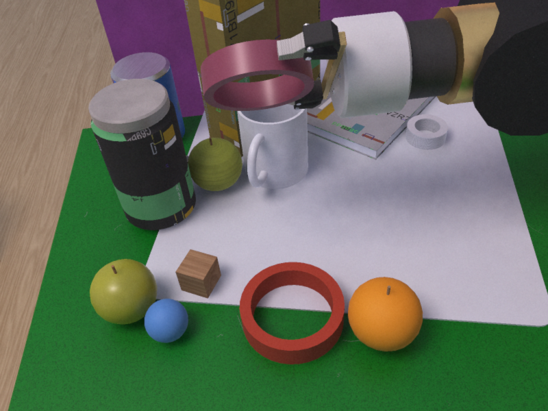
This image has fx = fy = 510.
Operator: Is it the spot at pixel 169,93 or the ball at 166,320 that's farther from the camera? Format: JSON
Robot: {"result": "spot at pixel 169,93"}
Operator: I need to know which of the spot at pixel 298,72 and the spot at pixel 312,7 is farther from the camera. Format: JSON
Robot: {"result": "spot at pixel 312,7"}
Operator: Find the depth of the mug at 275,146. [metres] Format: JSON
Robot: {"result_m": 0.571}
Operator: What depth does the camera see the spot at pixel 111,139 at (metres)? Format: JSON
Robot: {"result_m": 0.487}
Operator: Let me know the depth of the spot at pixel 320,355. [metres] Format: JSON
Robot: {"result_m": 0.457}
